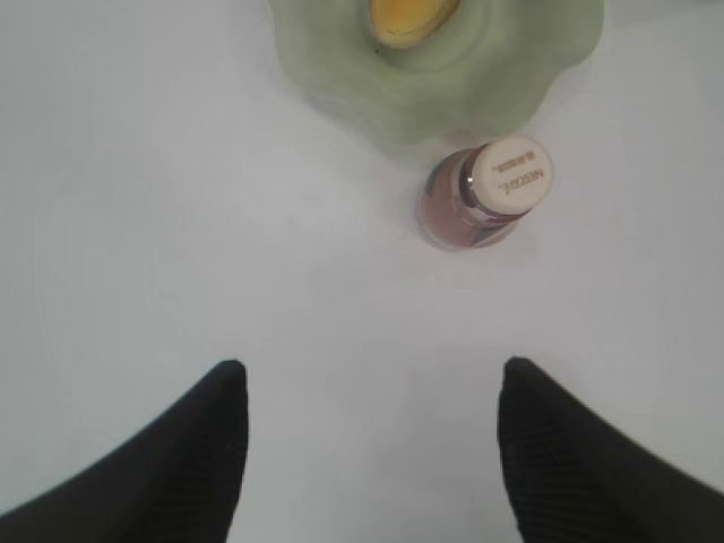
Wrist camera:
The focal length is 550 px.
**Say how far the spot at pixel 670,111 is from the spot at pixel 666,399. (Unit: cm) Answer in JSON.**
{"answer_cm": 20.0}

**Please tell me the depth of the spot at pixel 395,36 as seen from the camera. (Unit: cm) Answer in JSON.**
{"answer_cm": 34.4}

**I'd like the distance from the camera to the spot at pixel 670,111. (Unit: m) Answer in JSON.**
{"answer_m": 0.392}

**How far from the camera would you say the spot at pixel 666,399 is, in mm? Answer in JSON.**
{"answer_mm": 387}

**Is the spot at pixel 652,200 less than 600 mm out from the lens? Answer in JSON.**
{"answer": true}

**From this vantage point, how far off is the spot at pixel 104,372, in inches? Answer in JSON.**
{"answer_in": 15.4}

